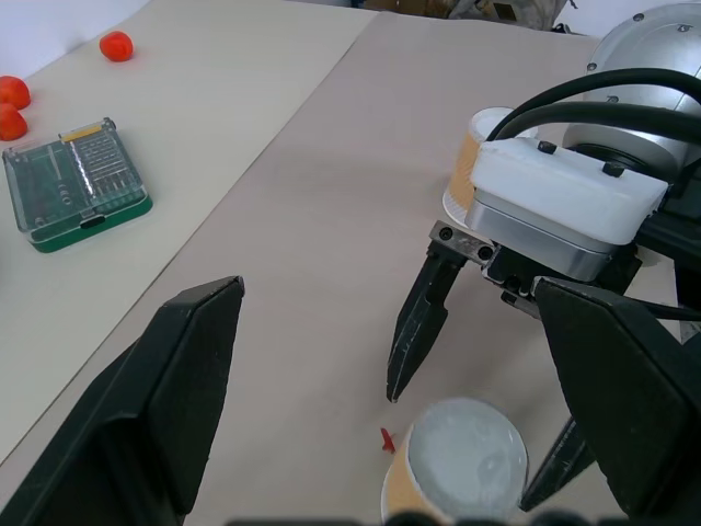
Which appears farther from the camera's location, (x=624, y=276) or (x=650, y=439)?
(x=624, y=276)

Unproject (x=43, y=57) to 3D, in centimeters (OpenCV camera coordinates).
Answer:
(-45.0, -30.5, 62.1)

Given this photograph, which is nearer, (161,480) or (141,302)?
(161,480)

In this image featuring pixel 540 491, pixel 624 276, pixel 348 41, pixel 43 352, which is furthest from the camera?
pixel 348 41

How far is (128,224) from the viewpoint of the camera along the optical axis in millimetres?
410

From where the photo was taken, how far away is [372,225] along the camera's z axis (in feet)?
1.269

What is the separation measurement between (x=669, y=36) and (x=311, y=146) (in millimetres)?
347

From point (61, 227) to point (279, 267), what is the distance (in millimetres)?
205

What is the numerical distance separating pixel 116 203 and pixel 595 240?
405mm

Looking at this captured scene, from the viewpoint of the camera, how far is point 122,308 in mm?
346

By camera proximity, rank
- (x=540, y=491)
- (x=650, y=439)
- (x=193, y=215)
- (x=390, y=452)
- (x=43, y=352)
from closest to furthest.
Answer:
(x=650, y=439) < (x=540, y=491) < (x=390, y=452) < (x=43, y=352) < (x=193, y=215)

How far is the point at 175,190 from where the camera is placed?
0.439m

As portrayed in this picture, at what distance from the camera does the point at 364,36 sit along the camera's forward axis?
0.653 m

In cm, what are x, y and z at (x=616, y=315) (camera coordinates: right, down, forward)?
(4.6, 0.9, 7.4)

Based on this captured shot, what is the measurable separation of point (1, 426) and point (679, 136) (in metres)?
0.389

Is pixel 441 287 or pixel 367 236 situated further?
pixel 367 236

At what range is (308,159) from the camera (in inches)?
18.00

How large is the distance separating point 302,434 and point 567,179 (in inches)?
8.57

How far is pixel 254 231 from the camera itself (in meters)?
0.392

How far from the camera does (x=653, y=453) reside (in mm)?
64

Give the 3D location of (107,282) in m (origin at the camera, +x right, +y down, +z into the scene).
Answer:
(-0.207, 0.014, 0.364)

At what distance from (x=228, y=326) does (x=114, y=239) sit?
1.200ft

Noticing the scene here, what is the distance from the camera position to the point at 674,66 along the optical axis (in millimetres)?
169
